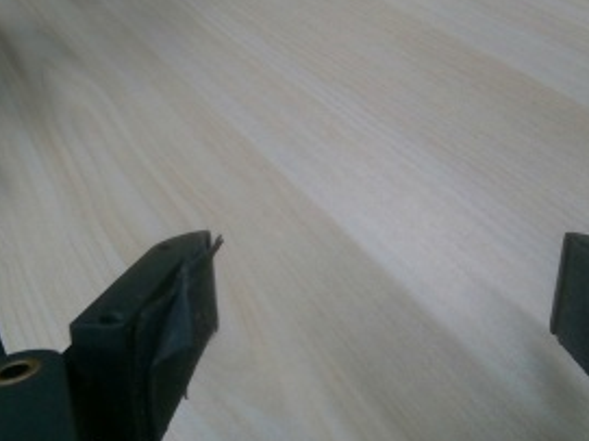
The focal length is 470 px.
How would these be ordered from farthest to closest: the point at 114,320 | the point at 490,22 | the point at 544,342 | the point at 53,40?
the point at 53,40 > the point at 490,22 > the point at 544,342 > the point at 114,320

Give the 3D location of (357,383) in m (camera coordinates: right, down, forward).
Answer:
(0.017, 0.043, 0.124)

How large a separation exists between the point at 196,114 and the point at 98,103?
0.177 feet

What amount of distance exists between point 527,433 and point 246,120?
0.447 ft

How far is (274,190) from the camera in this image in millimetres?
161

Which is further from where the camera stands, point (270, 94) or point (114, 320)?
point (270, 94)

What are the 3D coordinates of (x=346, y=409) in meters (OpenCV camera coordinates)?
(0.014, 0.049, 0.122)

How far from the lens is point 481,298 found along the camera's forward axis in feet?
0.400

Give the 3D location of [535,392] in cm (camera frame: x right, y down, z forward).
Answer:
(5.8, 4.2, 10.8)

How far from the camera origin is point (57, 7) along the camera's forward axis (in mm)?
266

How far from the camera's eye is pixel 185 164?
181mm

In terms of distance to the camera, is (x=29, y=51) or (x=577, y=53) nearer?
(x=577, y=53)

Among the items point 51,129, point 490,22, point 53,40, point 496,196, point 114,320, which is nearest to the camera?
point 114,320

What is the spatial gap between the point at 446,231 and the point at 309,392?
5.9 centimetres

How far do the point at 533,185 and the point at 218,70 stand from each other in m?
0.132

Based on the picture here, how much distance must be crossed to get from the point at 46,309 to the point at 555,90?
18.6cm

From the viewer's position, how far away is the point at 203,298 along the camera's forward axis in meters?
0.093

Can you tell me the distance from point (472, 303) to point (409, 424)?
0.116 feet

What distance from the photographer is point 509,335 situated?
0.379ft

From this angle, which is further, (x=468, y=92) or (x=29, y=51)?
(x=29, y=51)

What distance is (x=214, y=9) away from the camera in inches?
8.63

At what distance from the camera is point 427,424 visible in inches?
4.47

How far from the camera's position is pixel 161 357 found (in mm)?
76
